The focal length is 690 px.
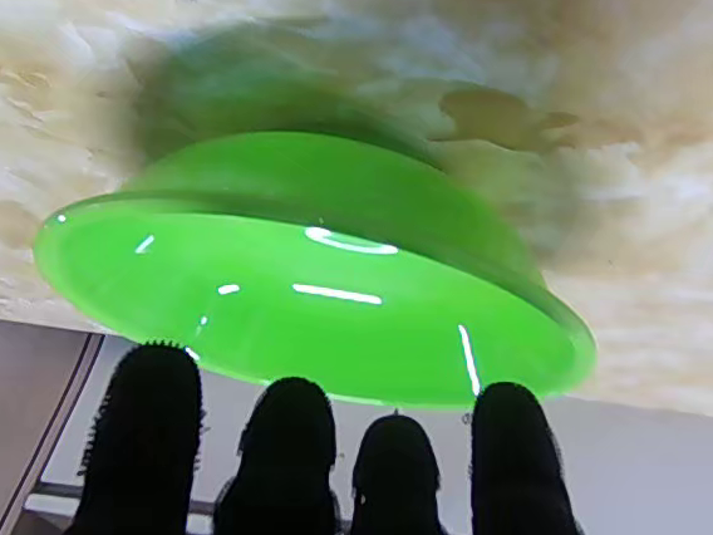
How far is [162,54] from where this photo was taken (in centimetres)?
20.0

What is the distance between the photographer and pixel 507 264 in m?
0.165

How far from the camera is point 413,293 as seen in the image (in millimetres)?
268

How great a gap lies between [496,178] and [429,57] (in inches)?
2.29

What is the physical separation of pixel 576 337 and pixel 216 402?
1.087ft

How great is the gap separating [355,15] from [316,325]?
145mm

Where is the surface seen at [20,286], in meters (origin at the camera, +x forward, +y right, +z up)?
(0.437, -0.205, -0.012)

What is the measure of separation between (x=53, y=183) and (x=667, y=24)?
242mm

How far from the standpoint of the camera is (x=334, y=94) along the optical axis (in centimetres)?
20.0

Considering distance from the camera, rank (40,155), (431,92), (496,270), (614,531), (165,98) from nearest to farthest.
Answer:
(496,270), (431,92), (165,98), (40,155), (614,531)

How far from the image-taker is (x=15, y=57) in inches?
8.54

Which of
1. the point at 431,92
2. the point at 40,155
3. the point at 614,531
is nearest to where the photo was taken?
the point at 431,92

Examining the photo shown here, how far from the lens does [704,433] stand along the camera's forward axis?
0.412m

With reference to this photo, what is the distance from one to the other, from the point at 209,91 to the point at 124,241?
0.055 m

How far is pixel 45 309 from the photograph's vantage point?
0.469 metres

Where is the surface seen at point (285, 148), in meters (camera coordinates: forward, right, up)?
(0.179, -0.018, 0.031)

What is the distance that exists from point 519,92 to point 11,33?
0.479ft

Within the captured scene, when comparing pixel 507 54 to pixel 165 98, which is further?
pixel 165 98

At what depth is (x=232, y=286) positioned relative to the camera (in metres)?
0.273

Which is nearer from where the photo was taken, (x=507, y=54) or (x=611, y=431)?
(x=507, y=54)

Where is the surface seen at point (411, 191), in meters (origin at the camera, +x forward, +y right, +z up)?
(0.172, 0.014, 0.019)

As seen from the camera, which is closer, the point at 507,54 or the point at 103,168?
the point at 507,54

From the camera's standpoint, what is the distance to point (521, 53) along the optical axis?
0.550 ft
